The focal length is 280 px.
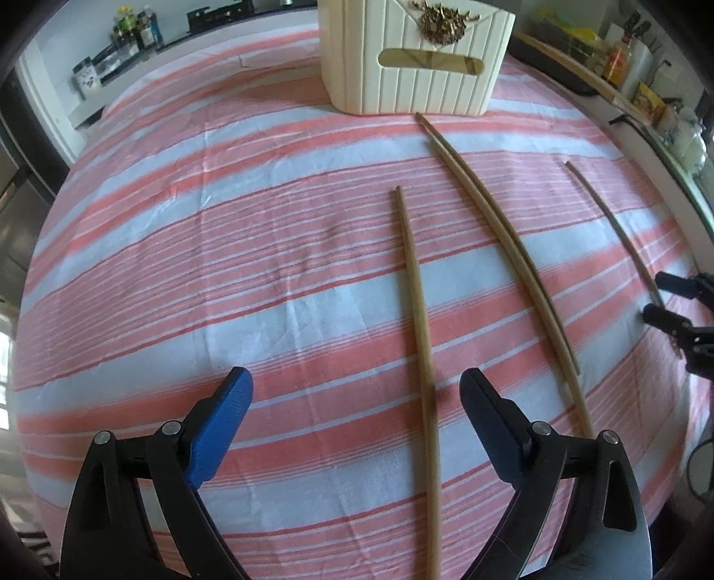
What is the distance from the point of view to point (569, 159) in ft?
0.658

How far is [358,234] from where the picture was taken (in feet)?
0.492

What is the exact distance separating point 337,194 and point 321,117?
100 millimetres

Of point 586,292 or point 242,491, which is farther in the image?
point 586,292

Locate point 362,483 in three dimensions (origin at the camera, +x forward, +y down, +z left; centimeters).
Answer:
(9.9, 8.2, -0.3)

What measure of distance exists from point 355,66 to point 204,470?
25.5 cm

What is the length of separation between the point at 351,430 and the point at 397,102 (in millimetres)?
243

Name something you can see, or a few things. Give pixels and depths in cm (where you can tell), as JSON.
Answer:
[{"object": "striped cloth", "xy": [222, 267], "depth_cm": 14.1}, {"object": "shelf", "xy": [89, 111]}]

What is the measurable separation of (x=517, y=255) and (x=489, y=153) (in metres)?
0.105

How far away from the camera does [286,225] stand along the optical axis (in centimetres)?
15.2

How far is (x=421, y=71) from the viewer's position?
16.5cm

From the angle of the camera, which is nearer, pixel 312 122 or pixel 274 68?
pixel 312 122

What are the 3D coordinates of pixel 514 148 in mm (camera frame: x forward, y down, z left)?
(194, -133, -145)

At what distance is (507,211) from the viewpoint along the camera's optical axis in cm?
16.0

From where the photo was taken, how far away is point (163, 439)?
0.061 metres

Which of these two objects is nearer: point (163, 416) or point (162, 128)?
point (163, 416)

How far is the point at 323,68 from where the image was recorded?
0.725ft

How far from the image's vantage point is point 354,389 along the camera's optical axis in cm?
11.7
